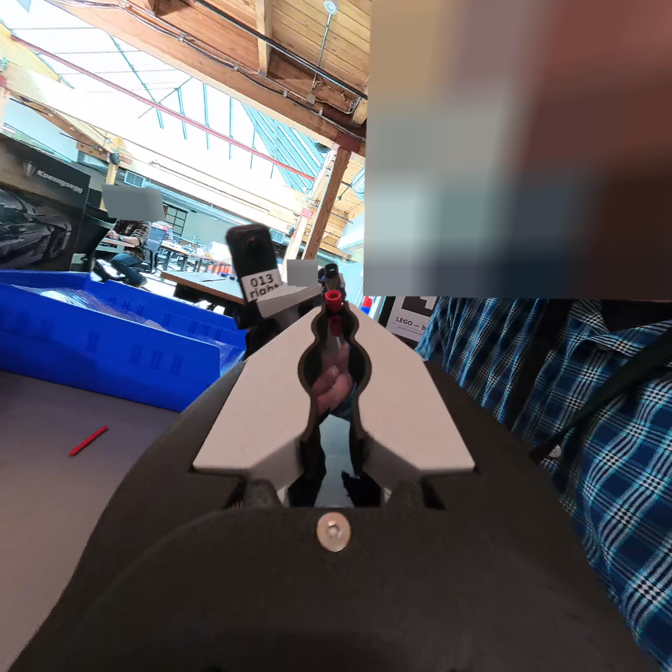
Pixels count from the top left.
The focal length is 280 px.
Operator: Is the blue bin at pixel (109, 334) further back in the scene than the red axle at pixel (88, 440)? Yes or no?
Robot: yes
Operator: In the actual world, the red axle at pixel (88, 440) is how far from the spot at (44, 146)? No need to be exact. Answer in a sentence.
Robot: A string stretched from the red axle at pixel (88, 440) to the spot at (44, 146) would measure 742 cm.
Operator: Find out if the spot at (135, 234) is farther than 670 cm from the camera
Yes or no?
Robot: no
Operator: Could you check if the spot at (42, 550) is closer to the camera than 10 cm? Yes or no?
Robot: no
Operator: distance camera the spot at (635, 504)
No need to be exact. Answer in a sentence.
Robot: The camera sees the spot at (635, 504) at a depth of 17 cm.
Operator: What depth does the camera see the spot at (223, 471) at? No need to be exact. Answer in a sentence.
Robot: From the viewpoint of this photo, the spot at (223, 471) is 6 cm away.
